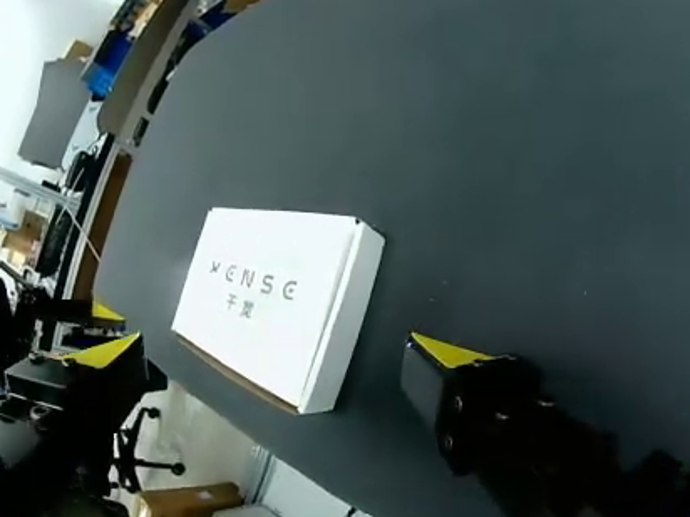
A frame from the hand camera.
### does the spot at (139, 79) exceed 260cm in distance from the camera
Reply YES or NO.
NO.

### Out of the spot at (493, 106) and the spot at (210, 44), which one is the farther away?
The spot at (210, 44).

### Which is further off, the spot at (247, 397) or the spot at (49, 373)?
The spot at (247, 397).

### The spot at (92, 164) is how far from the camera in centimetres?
112.7cm.

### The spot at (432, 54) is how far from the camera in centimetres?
28.8cm.

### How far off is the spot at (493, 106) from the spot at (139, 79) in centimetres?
198.3cm.

